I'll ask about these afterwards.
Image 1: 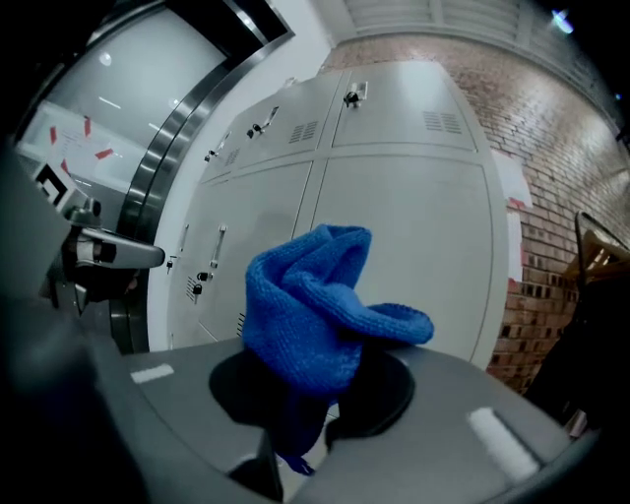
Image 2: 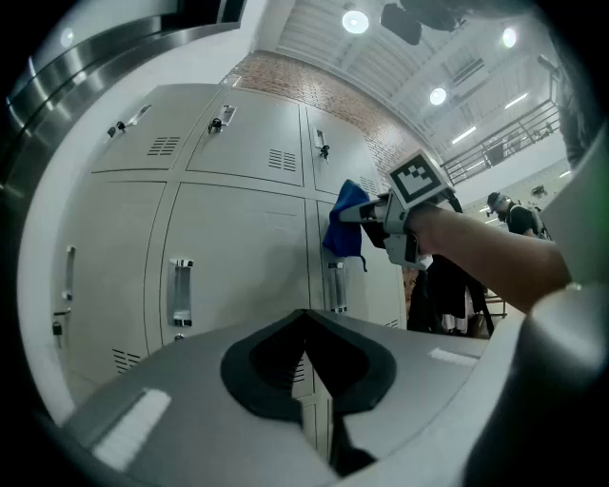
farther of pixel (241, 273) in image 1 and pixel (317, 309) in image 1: Pixel (241, 273) in image 1.
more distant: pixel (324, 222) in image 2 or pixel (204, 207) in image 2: Pixel (324, 222) in image 2.
